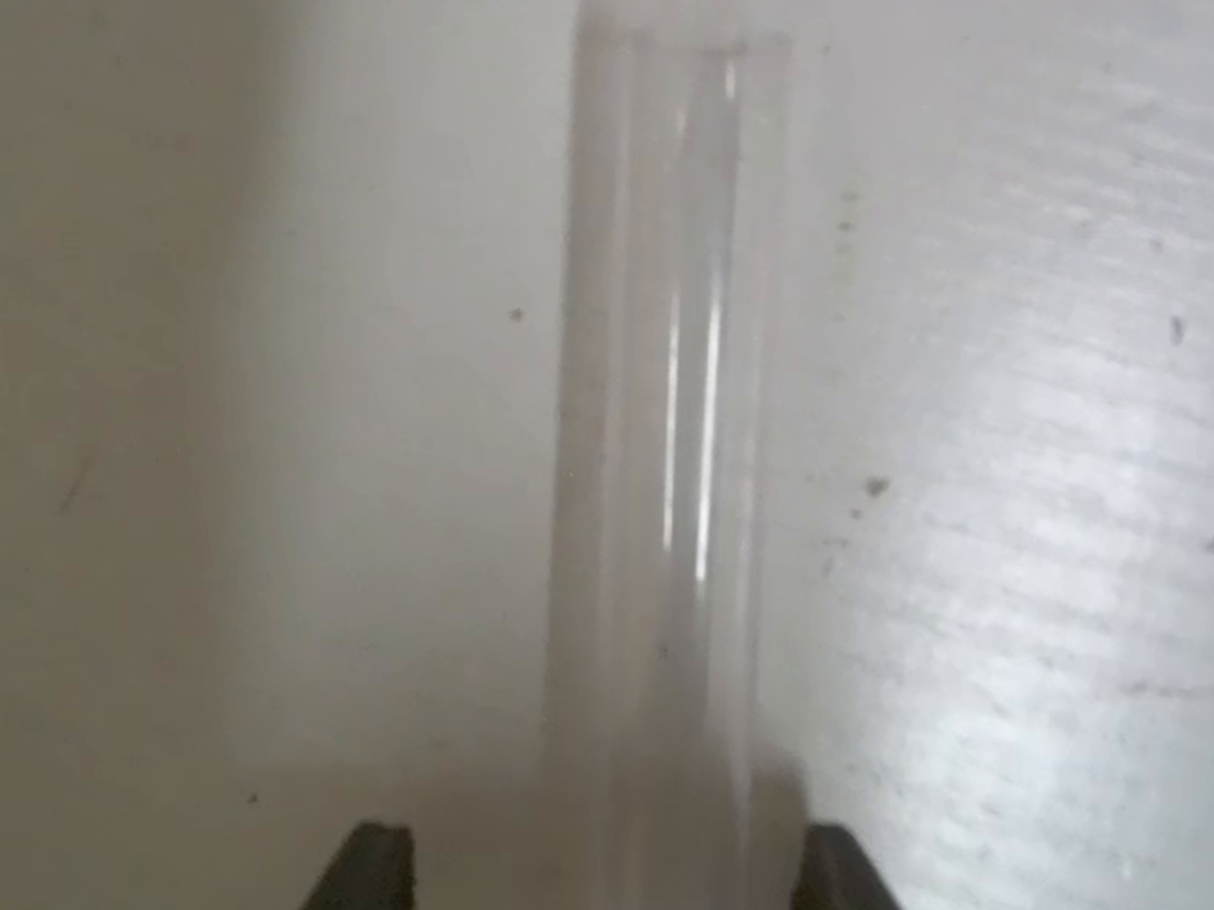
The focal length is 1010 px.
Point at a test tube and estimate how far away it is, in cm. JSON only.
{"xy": [681, 184], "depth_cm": 9.5}
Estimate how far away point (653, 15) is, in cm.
9.4
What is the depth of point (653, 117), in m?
0.094
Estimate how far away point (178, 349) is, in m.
0.098
